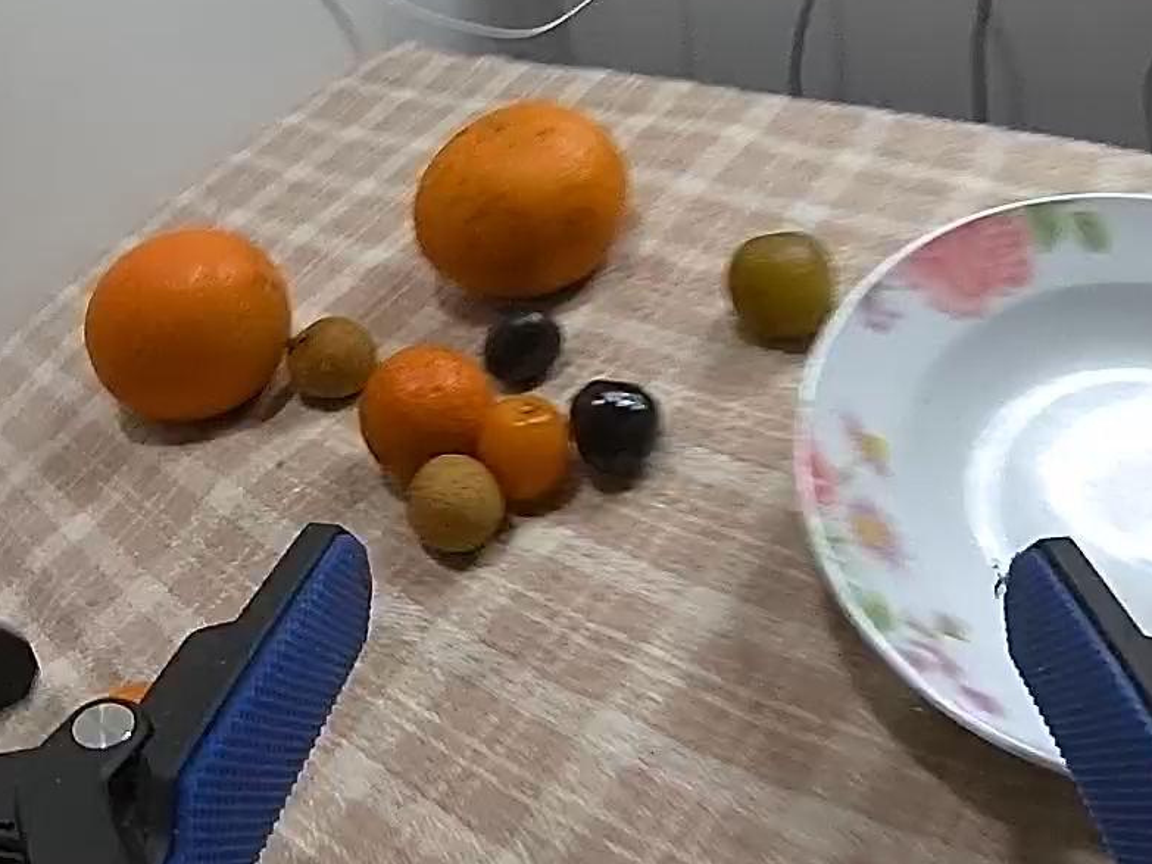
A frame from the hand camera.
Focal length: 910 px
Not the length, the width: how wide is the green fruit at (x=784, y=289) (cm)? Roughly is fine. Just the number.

3

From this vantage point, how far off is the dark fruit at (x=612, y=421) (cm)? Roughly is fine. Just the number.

23

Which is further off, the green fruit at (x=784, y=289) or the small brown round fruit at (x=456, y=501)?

green fruit

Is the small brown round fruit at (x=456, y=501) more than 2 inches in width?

No

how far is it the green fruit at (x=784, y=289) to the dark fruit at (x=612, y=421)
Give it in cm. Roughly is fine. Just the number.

6

